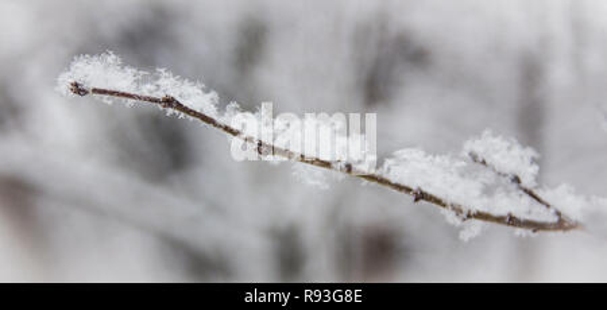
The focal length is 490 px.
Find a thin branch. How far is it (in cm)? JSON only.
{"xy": [325, 163], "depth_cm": 8.9}
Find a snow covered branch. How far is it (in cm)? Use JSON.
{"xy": [410, 170], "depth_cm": 10.0}
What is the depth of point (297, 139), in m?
0.10
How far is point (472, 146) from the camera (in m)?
0.10
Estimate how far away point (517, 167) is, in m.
0.10
